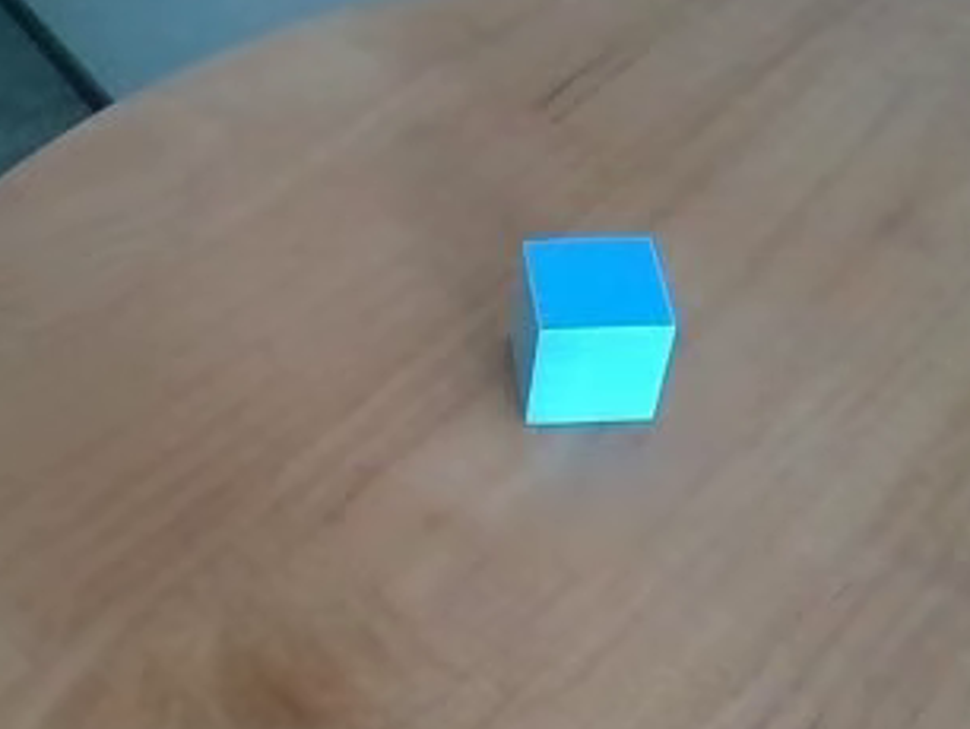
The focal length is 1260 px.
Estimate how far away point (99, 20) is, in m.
1.453
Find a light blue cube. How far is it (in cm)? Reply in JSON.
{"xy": [594, 321], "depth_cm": 26.8}
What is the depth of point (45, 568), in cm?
26.8
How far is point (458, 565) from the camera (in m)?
0.267
